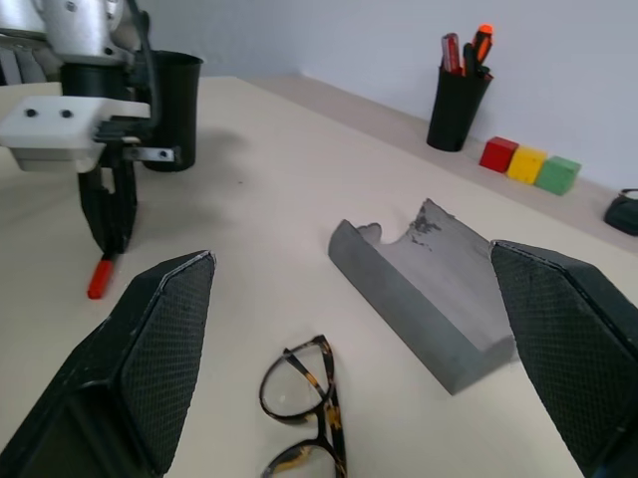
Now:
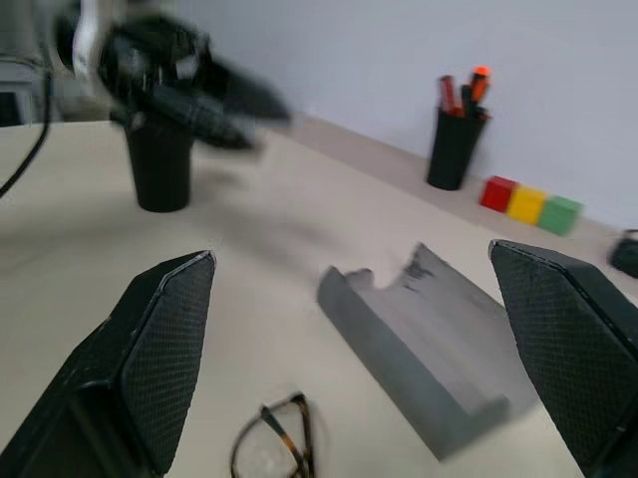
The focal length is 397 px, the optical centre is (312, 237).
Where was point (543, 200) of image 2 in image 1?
[542, 161]
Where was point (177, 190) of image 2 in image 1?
[183, 152]
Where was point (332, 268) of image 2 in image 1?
[345, 222]
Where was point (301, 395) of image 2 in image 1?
[322, 337]
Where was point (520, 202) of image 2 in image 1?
[520, 163]
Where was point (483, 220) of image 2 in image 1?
[485, 181]
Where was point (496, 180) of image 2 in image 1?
[498, 141]
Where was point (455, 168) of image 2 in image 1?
[456, 129]
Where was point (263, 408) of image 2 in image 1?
[285, 350]
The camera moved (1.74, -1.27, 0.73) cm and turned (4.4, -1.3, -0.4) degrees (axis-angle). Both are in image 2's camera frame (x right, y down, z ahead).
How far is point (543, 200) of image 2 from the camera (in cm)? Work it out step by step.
In image 1: (542, 161)
Lens distortion: small
With the camera's turn undone = (542, 161) rotated by (-4.4, 1.3, 0.4) degrees = (552, 193)
Shift in x = 552 - 543 = 9 px, too small to triangulate
Estimated depth ≈ 52.8 cm
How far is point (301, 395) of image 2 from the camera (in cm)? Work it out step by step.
In image 1: (322, 337)
Lens distortion: small
With the camera's turn undone = (322, 337) rotated by (-4.4, 1.3, 0.4) degrees = (331, 370)
Shift in x = 331 - 301 = 30 px
Pixels from centre = 331 - 312 = 19 px
Depth = (focal length × move right - pixels from centre × move ahead) / shift = (397 × 1.74 - 19 × 0.73) / 30 = (690.78 - 13.87) / 30 = 676.91 / 30 = 22.6 cm
